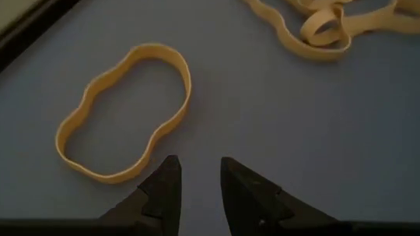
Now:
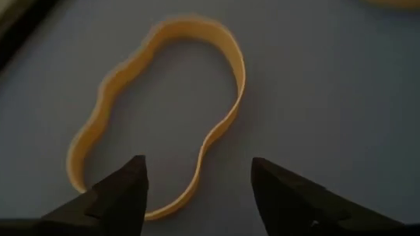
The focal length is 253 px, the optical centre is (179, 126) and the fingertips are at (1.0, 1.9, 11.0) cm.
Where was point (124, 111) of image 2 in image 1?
[101, 107]
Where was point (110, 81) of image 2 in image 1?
[93, 85]
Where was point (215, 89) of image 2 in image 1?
[170, 95]
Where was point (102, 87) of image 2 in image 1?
[87, 89]
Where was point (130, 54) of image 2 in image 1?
[111, 66]
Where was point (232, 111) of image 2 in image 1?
[180, 111]
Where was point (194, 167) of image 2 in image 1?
[143, 148]
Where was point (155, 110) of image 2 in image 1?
[124, 108]
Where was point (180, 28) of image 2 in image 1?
[150, 51]
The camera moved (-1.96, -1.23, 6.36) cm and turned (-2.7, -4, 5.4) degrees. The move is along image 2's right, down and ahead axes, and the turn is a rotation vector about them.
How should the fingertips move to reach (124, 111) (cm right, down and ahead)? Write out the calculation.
Match in image 1: (101, 107)
Lens distortion: small
Corrected for the turn = (101, 107) rotated by (2.7, 4, -5.4) degrees = (118, 102)
Disparity in y = 102 - 111 = -9 px, too small to triangulate
Estimated depth ≈ 17.3 cm
Right of the camera = (x - centre x) × depth / focal length = (124 - 179) × 17.3 / 253 = -3.8 cm
Down from the camera = (y - centre y) × depth / focal length = (111 - 126) × 17.3 / 253 = -1.0 cm
From the fingertips = (right, down, depth) - fingertips = (-3.8, -1.0, 17.3) - (1.0, 1.9, 11.0) = (-4.8, -2.9, 6.3) cm
Between the fingers? no
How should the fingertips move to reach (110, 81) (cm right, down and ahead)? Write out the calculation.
Match in image 1: (93, 85)
Lens distortion: small
Corrected for the turn = (93, 85) rotated by (2.7, 4, -5.4) degrees = (108, 81)
Disparity in x = 108 - 110 = -2 px, too small to triangulate
Estimated depth ≈ 17.5 cm
Right of the camera = (x - centre x) × depth / focal length = (110 - 179) × 17.5 / 253 = -4.8 cm
Down from the camera = (y - centre y) × depth / focal length = (81 - 126) × 17.5 / 253 = -3.1 cm
From the fingertips = (right, down, depth) - fingertips = (-4.8, -3.1, 17.5) - (1.0, 1.9, 11.0) = (-5.8, -5.0, 6.5) cm
Between the fingers? no
